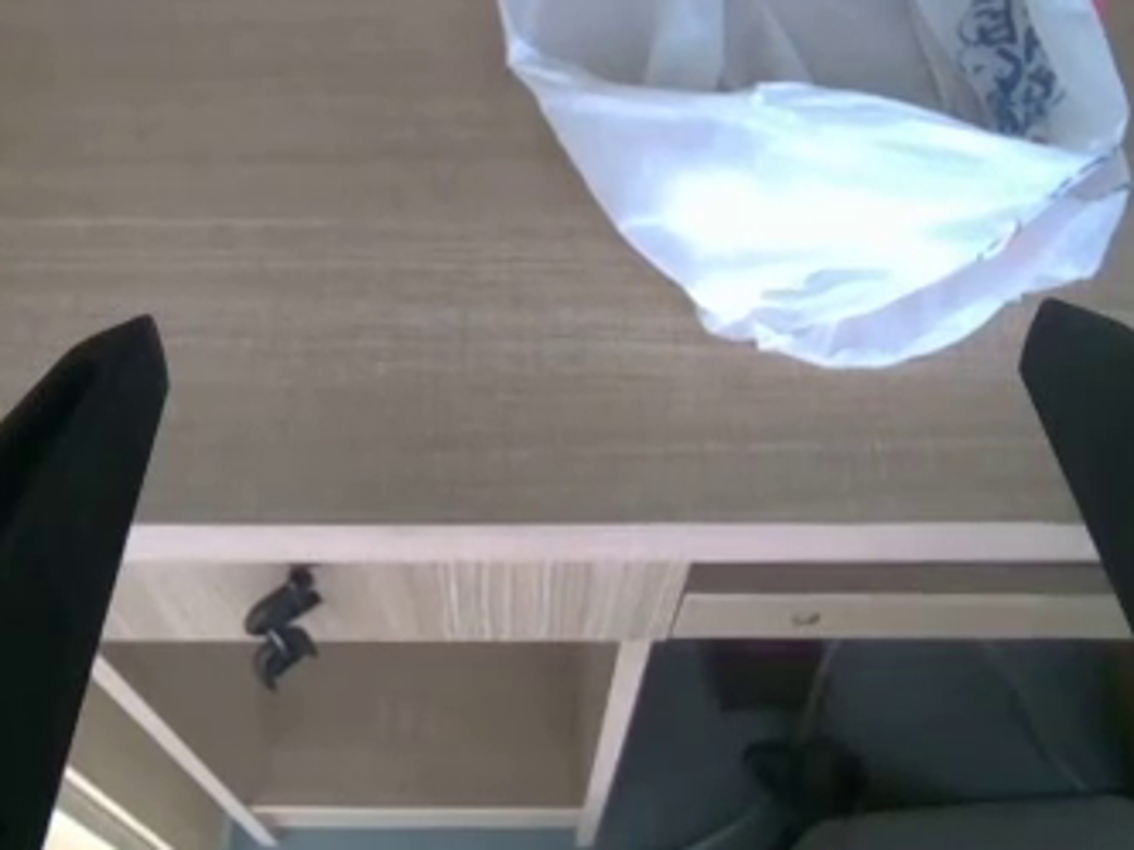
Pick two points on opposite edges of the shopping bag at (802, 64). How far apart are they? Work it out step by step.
Actual span ≈ 21.4 cm
Edge pixels: (507, 64), (1115, 64)
Span in the image = 1115 - 507 = 608 px
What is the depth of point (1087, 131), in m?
0.378
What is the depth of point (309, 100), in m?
0.463
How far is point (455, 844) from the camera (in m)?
0.971
